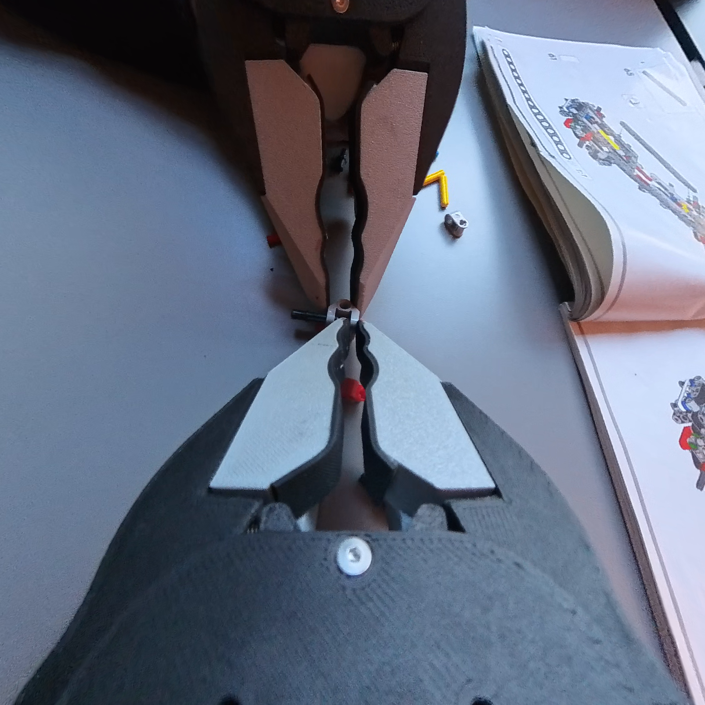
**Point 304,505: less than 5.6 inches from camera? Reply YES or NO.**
YES.

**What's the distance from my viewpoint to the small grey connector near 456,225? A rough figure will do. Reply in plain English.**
That's 7 inches.

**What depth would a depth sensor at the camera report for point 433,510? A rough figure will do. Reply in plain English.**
It's 2 inches away.

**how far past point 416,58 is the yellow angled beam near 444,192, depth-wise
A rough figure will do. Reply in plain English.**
That's about 3 inches.

